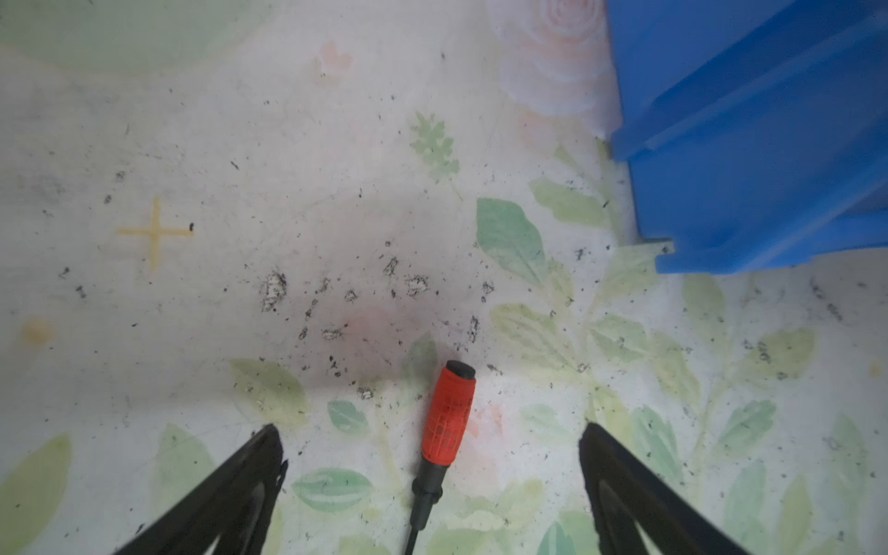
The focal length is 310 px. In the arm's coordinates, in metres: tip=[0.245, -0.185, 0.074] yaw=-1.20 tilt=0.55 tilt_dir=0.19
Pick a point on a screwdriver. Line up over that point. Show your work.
Screwdriver: pixel (454, 390)
Going straight down, the gripper lands at: (417, 385)
Offset right in the image ≈ 0.016 m
Offset up in the image ≈ 0.002 m
Image right, in the arm's axes = (cos(yaw), sin(yaw)) = (cos(-1.20), sin(-1.20)) = (0.362, -0.932)
Image up, in the arm's axes = (-sin(yaw), cos(yaw)) = (0.932, 0.362)
Move = offset right · image right + offset up · image up = 0.016 · (0.362, -0.932) + 0.002 · (0.932, 0.362) = (0.008, -0.014) m
New position = tip + move = (0.245, -0.185) + (0.008, -0.014) = (0.253, -0.199) m
Distance to move = √(0.008² + (-0.014)²) = 0.016 m
Already lined up (within 0.02 m)? 0.016 < 0.02, so yes
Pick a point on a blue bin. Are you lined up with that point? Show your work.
Blue bin: pixel (750, 141)
Going straight down, the gripper lands at: (417, 385)
Offset right in the image ≈ 0.112 m
Offset up in the image ≈ 0.093 m
Image right, in the arm's axes = (cos(yaw), sin(yaw)) = (cos(-1.20), sin(-1.20)) = (0.362, -0.932)
Image up, in the arm's axes = (-sin(yaw), cos(yaw)) = (0.932, 0.362)
Move = offset right · image right + offset up · image up = 0.112 · (0.362, -0.932) + 0.093 · (0.932, 0.362) = (0.127, -0.071) m
New position = tip + move = (0.245, -0.185) + (0.127, -0.071) = (0.372, -0.256) m
Distance to move = √(0.127² + (-0.071)²) = 0.145 m
Lined up (within 0.02 m)? 0.145 ≥ 0.02, so no
